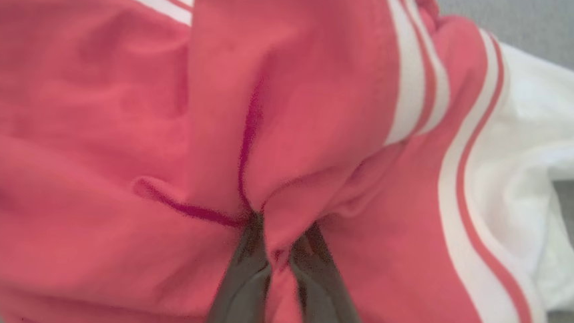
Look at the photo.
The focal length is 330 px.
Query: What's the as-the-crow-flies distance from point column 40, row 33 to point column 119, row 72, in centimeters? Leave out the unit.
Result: 3.3
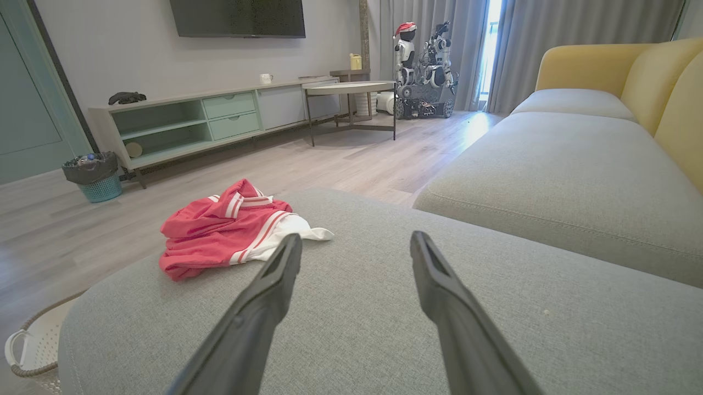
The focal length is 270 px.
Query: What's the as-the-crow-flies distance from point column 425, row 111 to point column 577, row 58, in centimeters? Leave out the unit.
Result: 143.3
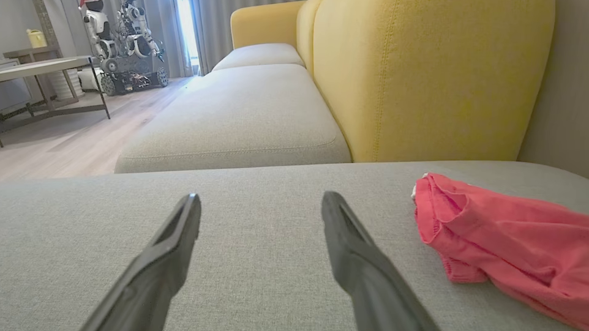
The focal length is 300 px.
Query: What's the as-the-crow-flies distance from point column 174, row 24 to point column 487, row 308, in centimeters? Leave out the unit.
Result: 397.9
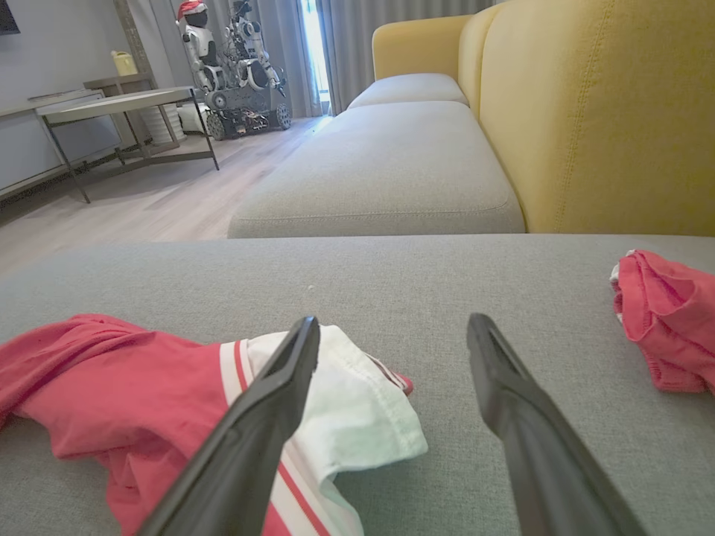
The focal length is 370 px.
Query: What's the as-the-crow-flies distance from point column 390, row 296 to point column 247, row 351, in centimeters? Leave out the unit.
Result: 15.2
